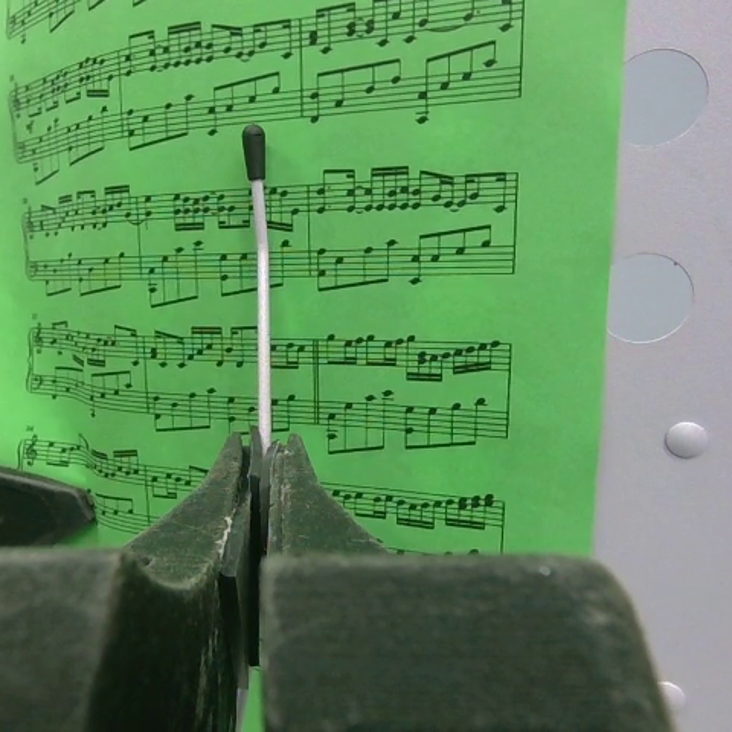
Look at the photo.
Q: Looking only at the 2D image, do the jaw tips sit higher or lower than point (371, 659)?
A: higher
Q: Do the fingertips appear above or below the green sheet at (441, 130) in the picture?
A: below
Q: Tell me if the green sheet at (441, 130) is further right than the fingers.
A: yes
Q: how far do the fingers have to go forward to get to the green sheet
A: about 5.5 centimeters
